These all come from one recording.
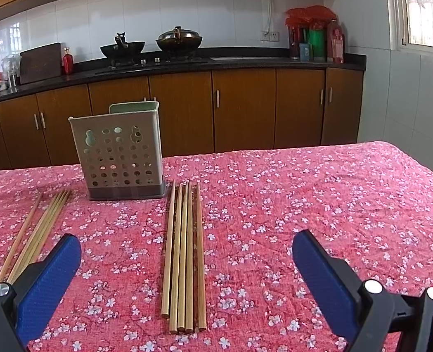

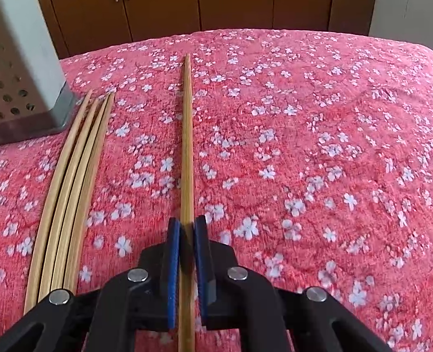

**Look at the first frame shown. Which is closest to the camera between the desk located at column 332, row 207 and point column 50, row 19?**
desk located at column 332, row 207

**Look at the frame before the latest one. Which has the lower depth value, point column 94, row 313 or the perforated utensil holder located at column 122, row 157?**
point column 94, row 313

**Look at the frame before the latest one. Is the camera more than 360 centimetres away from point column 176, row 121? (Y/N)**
N

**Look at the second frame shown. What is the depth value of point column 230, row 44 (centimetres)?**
26.8

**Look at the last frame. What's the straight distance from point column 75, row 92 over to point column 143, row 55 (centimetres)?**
8.7

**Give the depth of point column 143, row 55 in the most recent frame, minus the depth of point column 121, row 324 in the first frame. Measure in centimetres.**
5.5

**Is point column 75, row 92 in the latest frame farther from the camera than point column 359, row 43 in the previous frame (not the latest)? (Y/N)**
N

